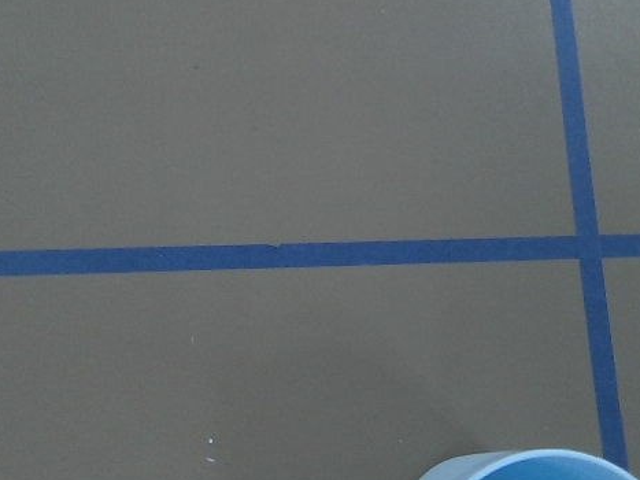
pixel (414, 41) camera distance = 28.4 cm
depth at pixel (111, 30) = 28.0 cm
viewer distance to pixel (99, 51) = 27.8 cm
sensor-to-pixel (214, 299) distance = 25.7 cm
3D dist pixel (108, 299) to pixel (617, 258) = 21.1 cm
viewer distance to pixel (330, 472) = 24.4 cm
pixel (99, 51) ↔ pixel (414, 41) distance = 13.5 cm
